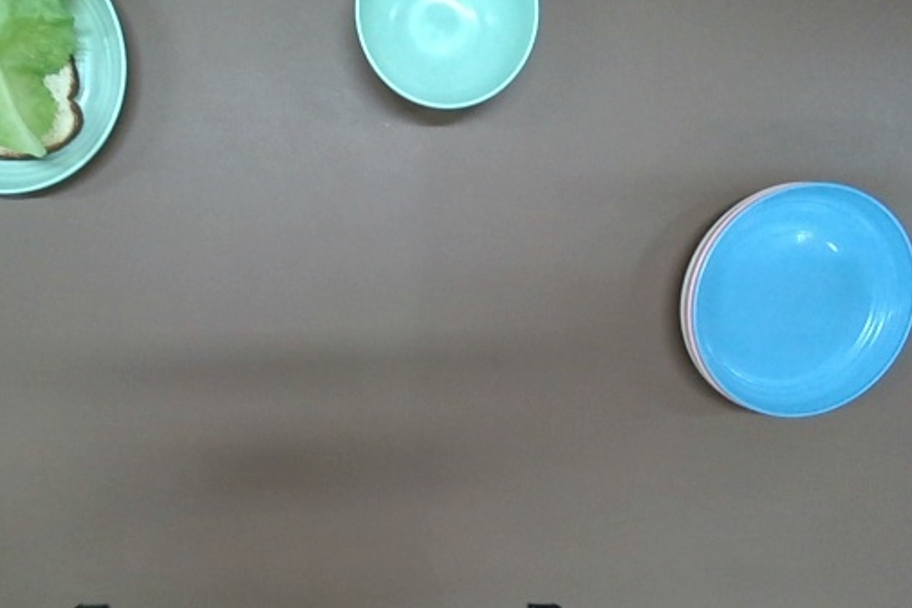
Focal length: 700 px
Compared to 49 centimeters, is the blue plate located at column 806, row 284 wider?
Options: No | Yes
No
